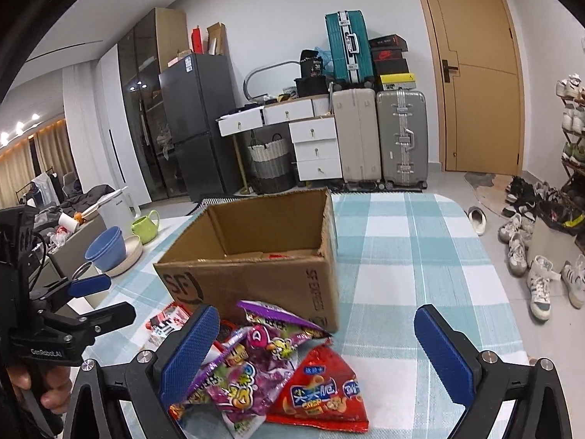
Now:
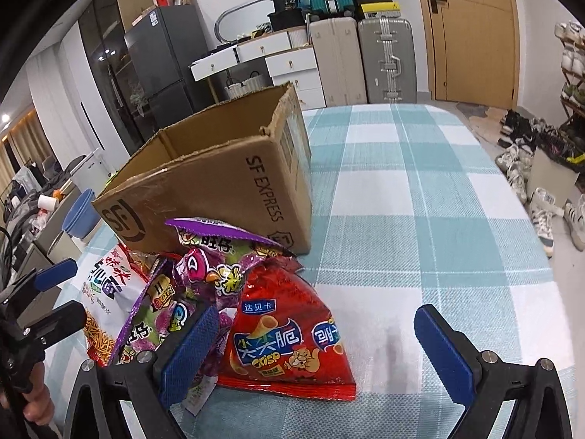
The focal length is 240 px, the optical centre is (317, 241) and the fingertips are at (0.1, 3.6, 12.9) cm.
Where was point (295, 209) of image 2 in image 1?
[333, 303]
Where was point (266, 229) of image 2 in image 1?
[310, 314]
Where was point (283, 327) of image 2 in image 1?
[326, 383]
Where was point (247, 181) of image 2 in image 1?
[303, 284]
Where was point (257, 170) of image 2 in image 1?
[312, 278]
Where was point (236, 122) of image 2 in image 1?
[284, 221]
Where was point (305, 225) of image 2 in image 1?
[336, 312]
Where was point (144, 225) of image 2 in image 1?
[204, 295]
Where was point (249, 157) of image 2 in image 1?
[309, 270]
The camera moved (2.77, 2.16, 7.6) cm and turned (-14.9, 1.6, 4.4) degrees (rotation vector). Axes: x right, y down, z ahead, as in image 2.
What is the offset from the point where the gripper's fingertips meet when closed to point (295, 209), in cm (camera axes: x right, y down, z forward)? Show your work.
Match in image 1: (333, 303)
Lens distortion: small
Corrected for the turn = (333, 303) rotated by (14.9, -1.6, -4.4) degrees = (328, 238)
Disparity in x = 328 - 295 = 33 px
Pixels from centre = 328 - 317 = 11 px
Depth = (focal length · move right - pixels from centre · move ahead) / disparity = (240 · 2.77 - 11 · 7.6) / 33 = (664.8 - 83.6) / 33 = 581.2 / 33 = 17.6 cm
Right of the camera = (x - centre x) · depth / focal length = (295 - 317) · 17.6 / 240 = -1.6 cm
Down from the camera = (y - centre y) · depth / focal length = (209 - 241) · 17.6 / 240 = -2.3 cm
From the fingertips = (right, down, depth) - fingertips = (-1.6, -2.3, 17.6) - (0.1, 3.6, 12.9) = (-1.7, -5.9, 4.7) cm
Between the fingers? no
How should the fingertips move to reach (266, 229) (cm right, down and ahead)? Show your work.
Match in image 1: (310, 314)
Lens distortion: small
Corrected for the turn = (310, 314) rotated by (14.9, -1.6, -4.4) degrees = (307, 250)
Disparity in x = 307 - 266 = 41 px
Pixels from centre = 307 - 317 = -10 px
Depth = (focal length · move right - pixels from centre · move ahead) / disparity = (240 · 2.77 - (-10) · 7.6) / 41 = (664.8 - (-76)) / 41 = 740.8 / 41 = 18.1 cm
Right of the camera = (x - centre x) · depth / focal length = (266 - 317) · 18.1 / 240 = -3.8 cm
Down from the camera = (y - centre y) · depth / focal length = (229 - 241) · 18.1 / 240 = -0.9 cm
From the fingertips = (right, down, depth) - fingertips = (-3.8, -0.9, 18.1) - (0.1, 3.6, 12.9) = (-3.9, -4.5, 5.2) cm
Between the fingers? no
